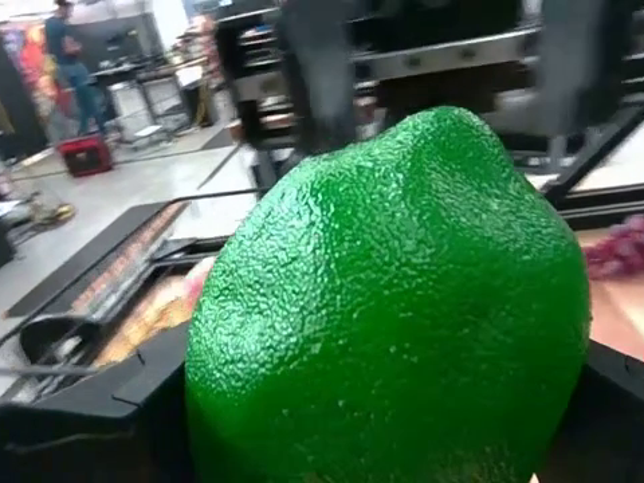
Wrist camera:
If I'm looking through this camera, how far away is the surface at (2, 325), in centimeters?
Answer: about 231.7 cm
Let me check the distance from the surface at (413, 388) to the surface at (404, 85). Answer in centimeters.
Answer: about 14.2 cm
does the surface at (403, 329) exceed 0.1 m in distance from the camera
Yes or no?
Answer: no
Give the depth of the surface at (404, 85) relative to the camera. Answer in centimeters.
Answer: about 17.3 cm
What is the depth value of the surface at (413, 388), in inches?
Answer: about 2.3 in
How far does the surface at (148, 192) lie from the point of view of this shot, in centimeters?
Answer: about 377.6 cm
